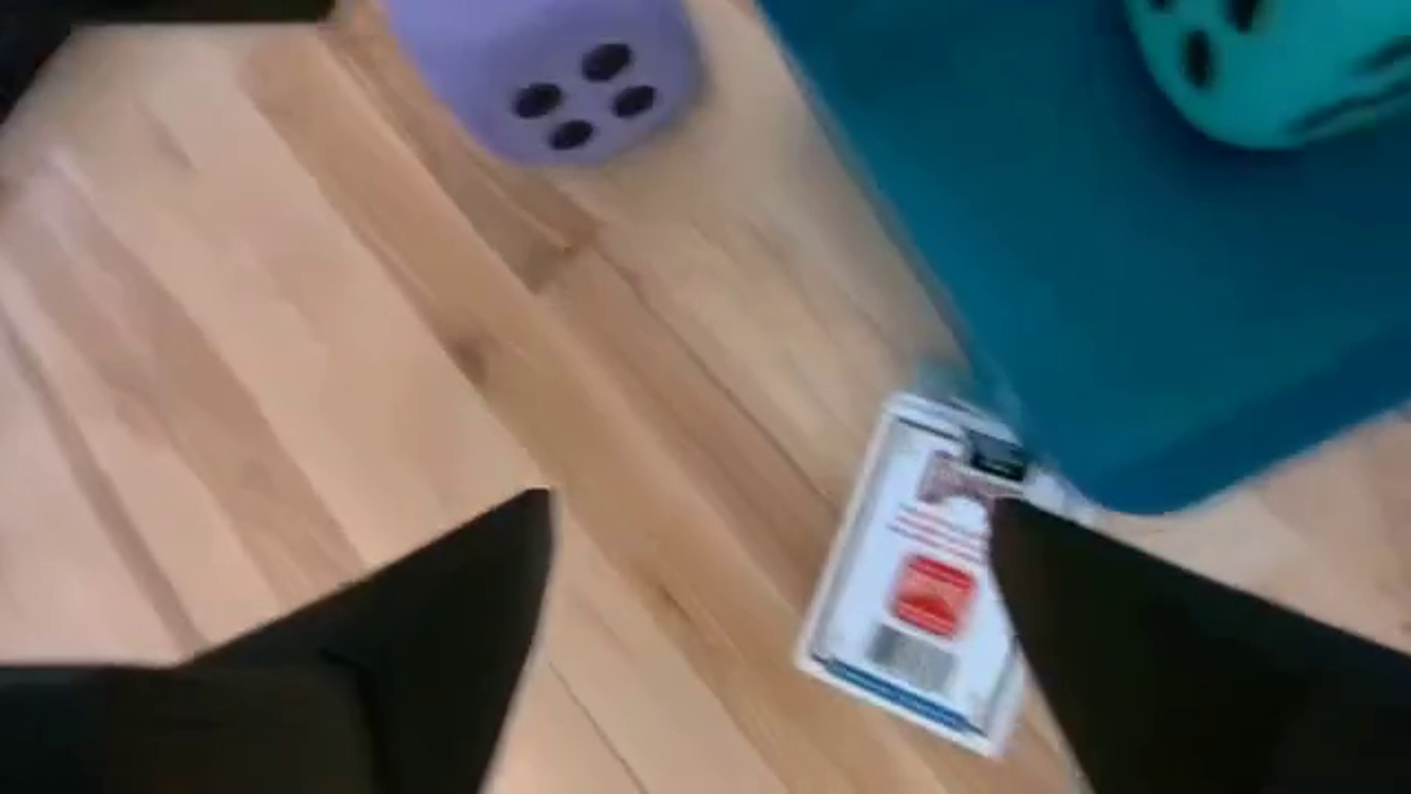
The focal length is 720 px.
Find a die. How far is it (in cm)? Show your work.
Pixel: (565, 76)
Endpoints: (428, 82), (699, 82)
Size in pixels = 699 - 428 = 271 px
True size: about 9.0 cm
Distance from the camera = focal length * true size / size in pixels = 720 * 9.0 / 271 = 23.9 cm
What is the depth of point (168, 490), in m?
0.336
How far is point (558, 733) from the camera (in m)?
0.274
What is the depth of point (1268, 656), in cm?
6.1
